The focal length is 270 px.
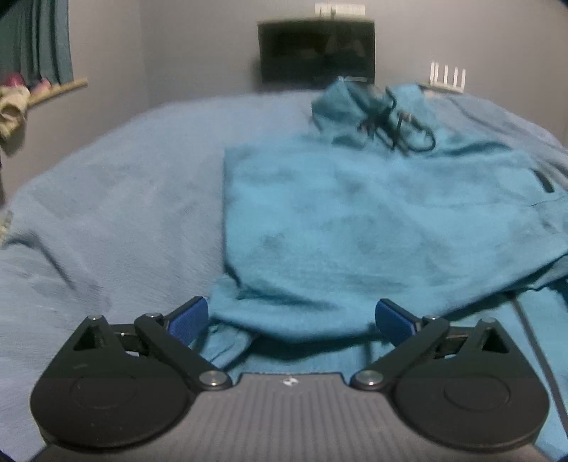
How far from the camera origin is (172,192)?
33.8 centimetres

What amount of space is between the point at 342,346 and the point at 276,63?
1852 mm

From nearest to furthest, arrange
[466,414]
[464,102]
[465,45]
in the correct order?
[466,414]
[464,102]
[465,45]

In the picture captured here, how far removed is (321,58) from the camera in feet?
4.81

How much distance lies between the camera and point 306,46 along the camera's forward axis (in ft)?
4.69

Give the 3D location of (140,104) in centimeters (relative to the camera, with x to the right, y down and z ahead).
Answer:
(-120.9, -109.0, 177.2)

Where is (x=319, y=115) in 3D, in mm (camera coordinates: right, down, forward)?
(79, -268, 548)

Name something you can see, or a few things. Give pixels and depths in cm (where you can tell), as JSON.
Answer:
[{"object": "grey-blue fleece blanket", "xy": [117, 213], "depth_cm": 29.2}, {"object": "teal hooded garment", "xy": [373, 220]}]

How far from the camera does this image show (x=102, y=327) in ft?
0.25

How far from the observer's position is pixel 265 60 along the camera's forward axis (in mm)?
1529

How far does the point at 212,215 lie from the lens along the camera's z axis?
298 mm

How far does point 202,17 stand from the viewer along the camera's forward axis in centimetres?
144.4

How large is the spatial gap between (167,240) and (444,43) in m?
2.17

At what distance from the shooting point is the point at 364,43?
1.35 meters

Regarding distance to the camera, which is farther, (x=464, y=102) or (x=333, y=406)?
(x=464, y=102)

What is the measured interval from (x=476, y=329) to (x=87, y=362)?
0.424ft

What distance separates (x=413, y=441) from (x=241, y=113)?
78.4 centimetres

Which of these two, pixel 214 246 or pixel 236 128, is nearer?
pixel 214 246
